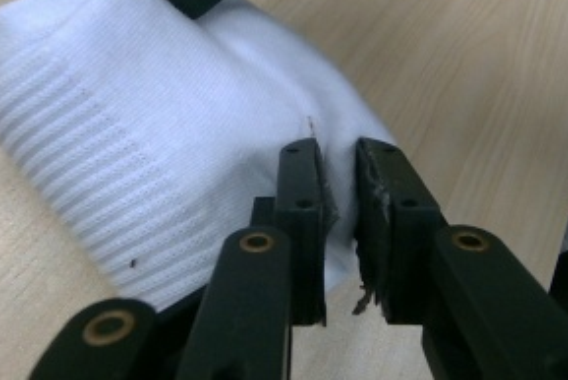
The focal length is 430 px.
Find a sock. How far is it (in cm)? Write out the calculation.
Location: (152, 132)
Edges: (70, 224), (302, 39)
Size in the image = √((302 - 70)² + (224 - 39)²) = 297 px
Actual size ≈ 6.9 cm
Distance from the camera = focal length × actual size / size in the image = 430 × 6.9 / 297 = 10.0 cm
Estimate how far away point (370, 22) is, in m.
0.181
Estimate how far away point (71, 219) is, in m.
0.098
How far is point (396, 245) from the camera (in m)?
0.074
